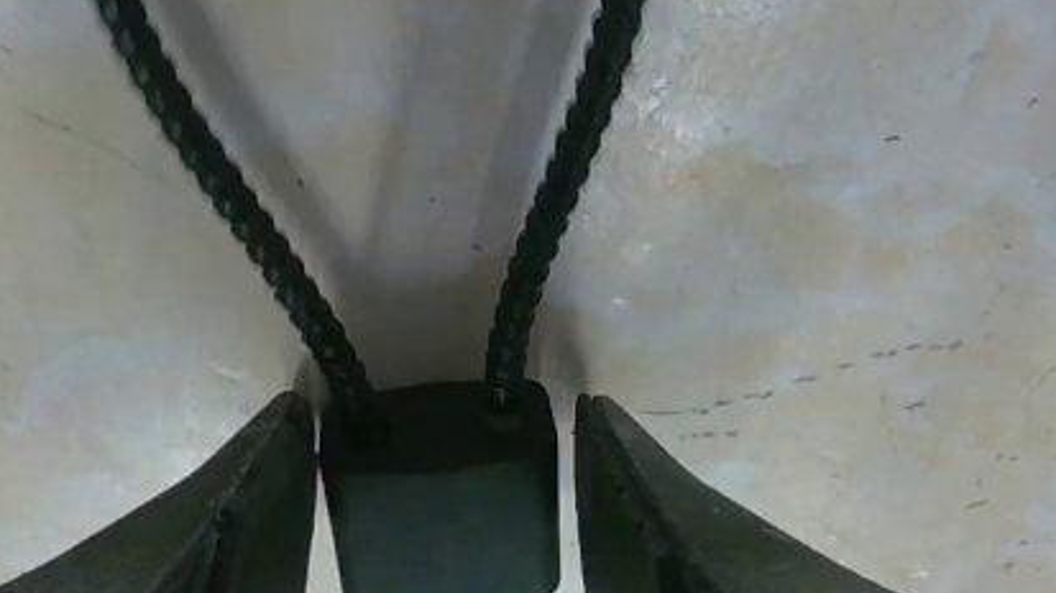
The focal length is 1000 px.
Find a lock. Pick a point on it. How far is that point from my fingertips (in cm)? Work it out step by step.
Where the fingertips would meet: pixel (446, 424), depth ≈ 14.9 cm
Lock: pixel (441, 497), depth ≈ 13.8 cm
Ahead = object depth - fingertip depth = 13.8 - 14.9 = -1.1 cm
Right of the fingertips ≈ -0.1 cm
Down from the fingertips ≈ 0.9 cm
Total distance = sqrt(ahead^2 + right^2 + down^2) = sqrt((-1.1)^2 + (-0.1)^2 + 0.9^2) = 1.4 cm
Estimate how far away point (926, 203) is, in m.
0.138
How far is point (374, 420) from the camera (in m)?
0.139
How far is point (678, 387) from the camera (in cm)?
15.4
